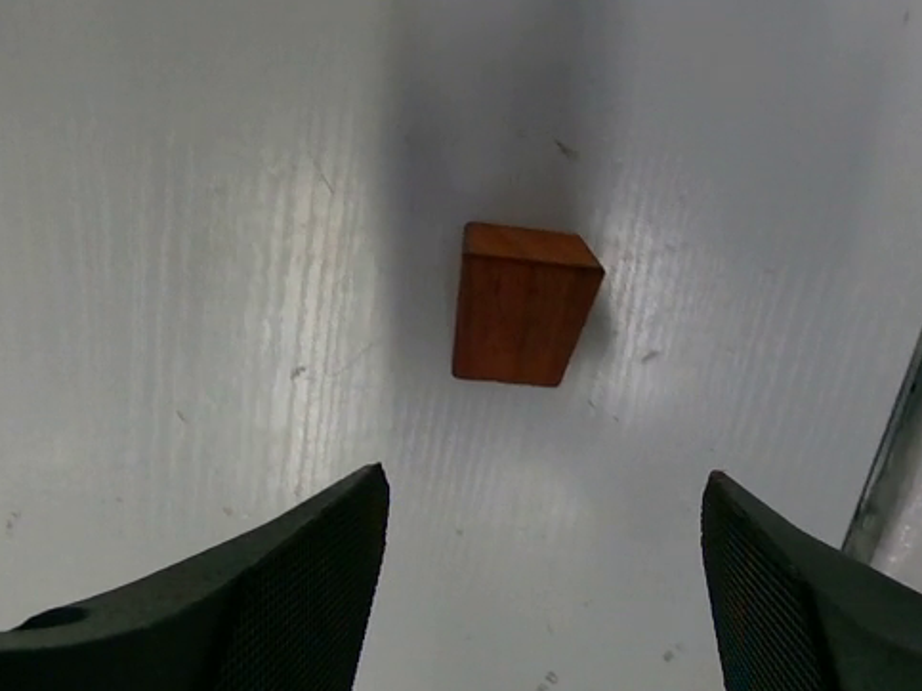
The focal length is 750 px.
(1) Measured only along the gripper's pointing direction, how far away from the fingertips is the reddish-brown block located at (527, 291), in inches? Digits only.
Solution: 1.4
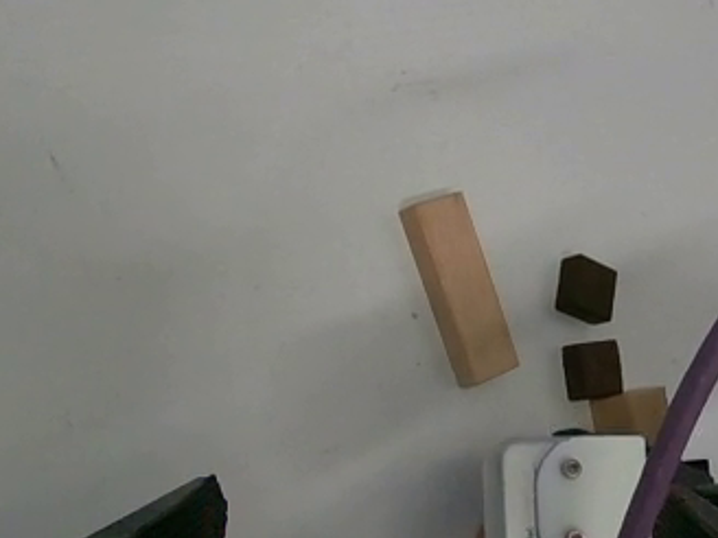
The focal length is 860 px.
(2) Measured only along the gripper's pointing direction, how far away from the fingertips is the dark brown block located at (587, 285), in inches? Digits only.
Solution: 10.1
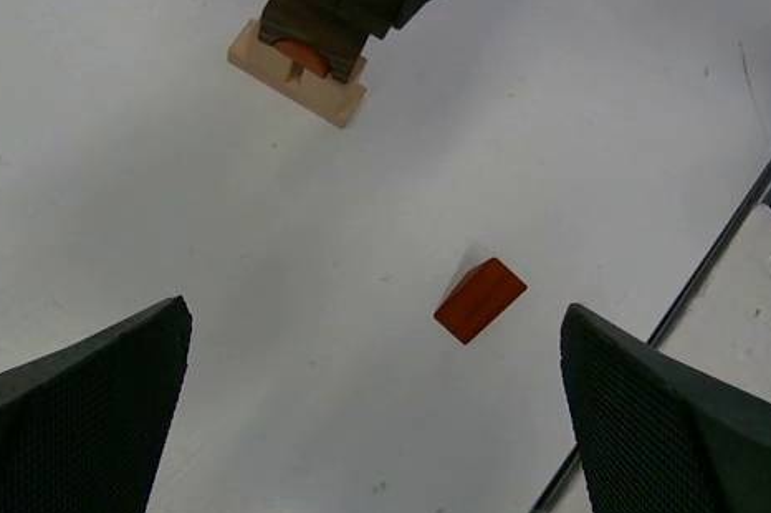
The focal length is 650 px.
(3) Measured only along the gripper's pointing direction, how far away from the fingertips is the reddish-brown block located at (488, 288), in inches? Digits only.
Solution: 6.1
